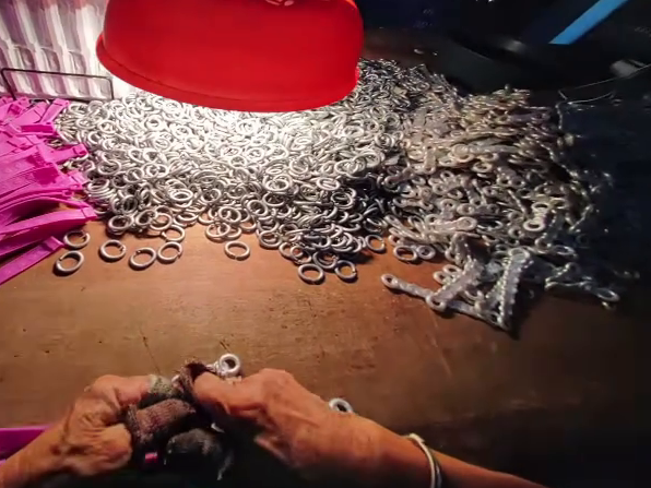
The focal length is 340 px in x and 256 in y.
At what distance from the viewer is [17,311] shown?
0.287 meters

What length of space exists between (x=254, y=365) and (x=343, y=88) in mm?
368

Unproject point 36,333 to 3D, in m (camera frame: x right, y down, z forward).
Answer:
(-0.273, 0.120, 0.289)

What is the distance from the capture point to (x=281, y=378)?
0.912ft

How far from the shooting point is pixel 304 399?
10.39 inches

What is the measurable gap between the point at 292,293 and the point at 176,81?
31.6 cm

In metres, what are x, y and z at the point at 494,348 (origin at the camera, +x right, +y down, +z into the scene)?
(0.170, 0.143, 0.485)

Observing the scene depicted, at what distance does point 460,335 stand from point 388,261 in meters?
0.123

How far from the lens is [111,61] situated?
0.224 m

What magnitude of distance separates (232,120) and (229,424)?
0.446 m

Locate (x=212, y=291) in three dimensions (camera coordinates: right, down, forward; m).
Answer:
(-0.126, 0.071, 0.377)

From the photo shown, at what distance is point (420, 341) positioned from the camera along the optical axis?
450 mm

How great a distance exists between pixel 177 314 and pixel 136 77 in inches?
12.09

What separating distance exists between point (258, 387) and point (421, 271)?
0.315 m

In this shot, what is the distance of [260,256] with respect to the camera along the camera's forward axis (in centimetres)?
42.1

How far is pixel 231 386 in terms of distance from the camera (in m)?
0.248

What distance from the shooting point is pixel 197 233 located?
40.1 cm

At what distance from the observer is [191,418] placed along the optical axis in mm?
239
